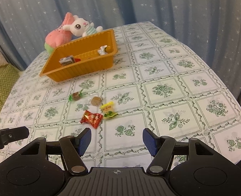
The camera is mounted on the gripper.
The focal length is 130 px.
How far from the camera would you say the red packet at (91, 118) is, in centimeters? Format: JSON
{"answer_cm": 27.6}
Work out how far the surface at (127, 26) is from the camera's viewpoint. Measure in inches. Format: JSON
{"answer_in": 28.2}
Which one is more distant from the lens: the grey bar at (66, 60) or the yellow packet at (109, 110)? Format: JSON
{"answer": "grey bar"}
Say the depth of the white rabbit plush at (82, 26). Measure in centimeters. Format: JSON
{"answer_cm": 57.2}
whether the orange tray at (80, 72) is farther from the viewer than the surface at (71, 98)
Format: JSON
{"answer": true}
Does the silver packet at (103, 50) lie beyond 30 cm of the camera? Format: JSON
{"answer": true}
